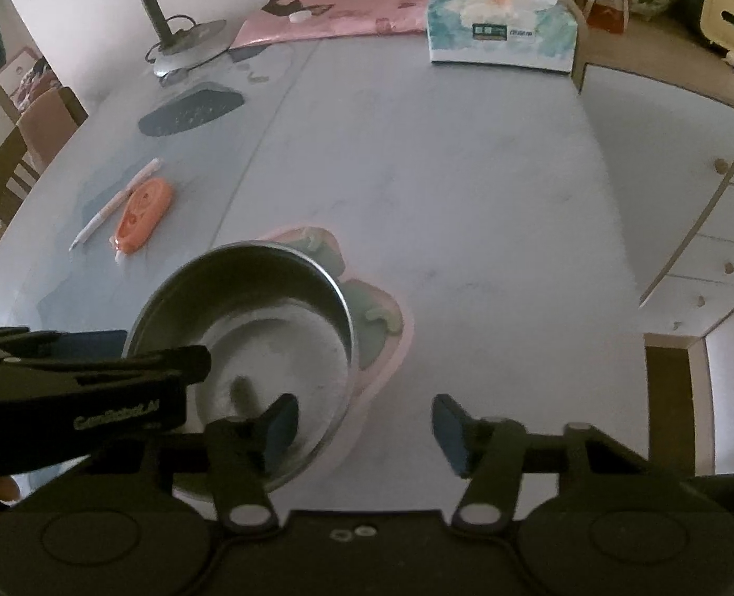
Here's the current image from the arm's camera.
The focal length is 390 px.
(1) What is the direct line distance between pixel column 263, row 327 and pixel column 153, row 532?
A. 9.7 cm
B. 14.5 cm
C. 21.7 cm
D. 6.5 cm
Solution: B
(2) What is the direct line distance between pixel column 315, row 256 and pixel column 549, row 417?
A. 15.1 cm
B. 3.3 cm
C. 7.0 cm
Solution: A
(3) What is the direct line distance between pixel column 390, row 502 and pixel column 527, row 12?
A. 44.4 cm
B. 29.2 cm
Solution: A
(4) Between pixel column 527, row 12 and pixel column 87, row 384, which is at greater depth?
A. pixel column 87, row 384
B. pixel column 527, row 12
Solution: B
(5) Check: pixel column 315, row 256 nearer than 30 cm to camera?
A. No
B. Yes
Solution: B
